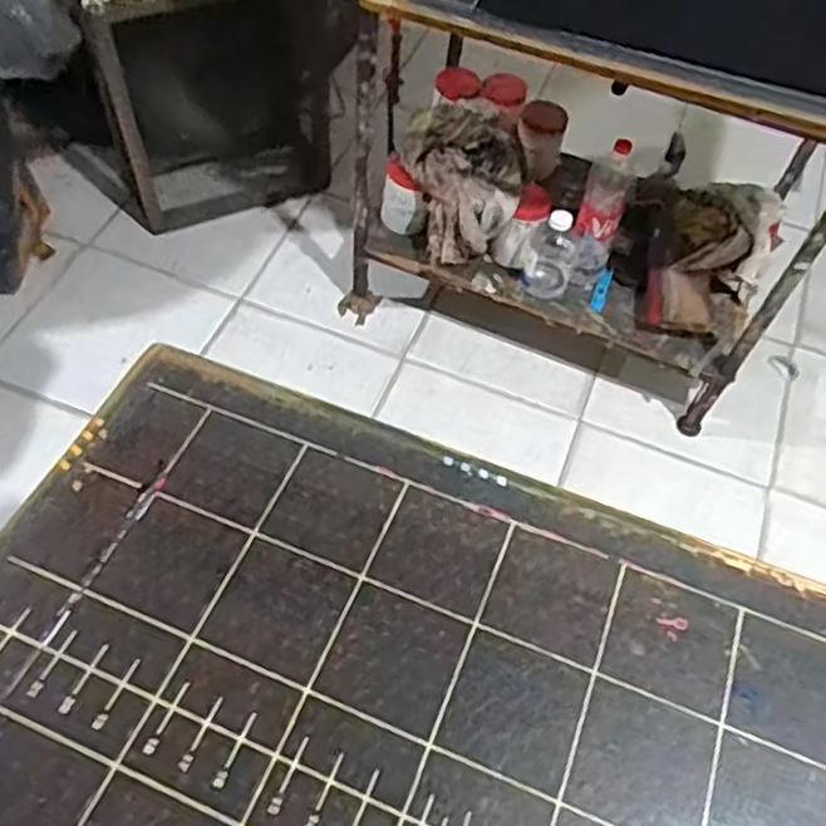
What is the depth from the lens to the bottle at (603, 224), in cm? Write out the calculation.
Edge pixels: (625, 138), (575, 288)
Real size across the view ≈ 30.2 cm
Apparent size = √((625 - 575)² + (288 - 138)²) = 158 px
Focal length ≈ 810 px
Distance = focal length · real size / apparent size = 810 · 30.2 / 158 = 154.8 cm
